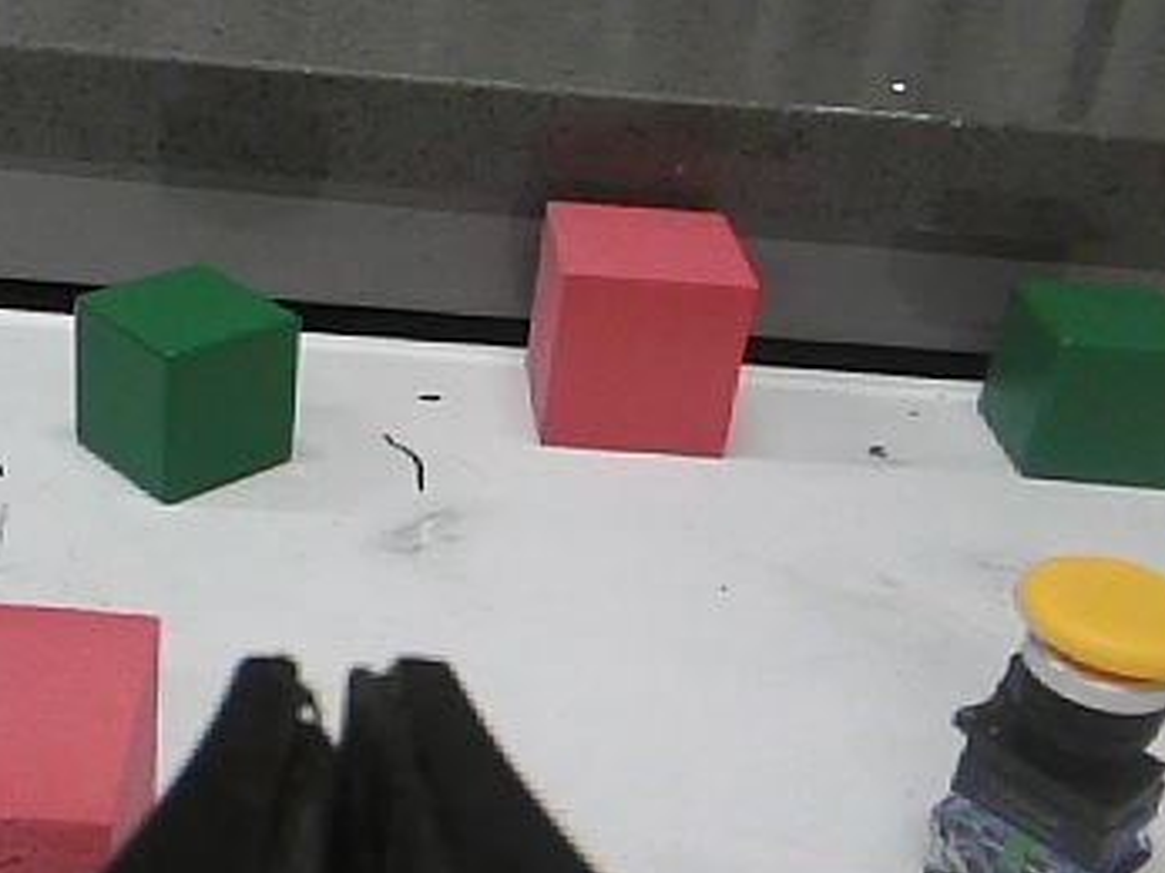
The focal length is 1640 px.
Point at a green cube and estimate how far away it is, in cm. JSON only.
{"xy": [182, 357], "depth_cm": 45.6}
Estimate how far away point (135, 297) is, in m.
0.482
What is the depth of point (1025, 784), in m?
0.335
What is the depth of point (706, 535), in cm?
48.4
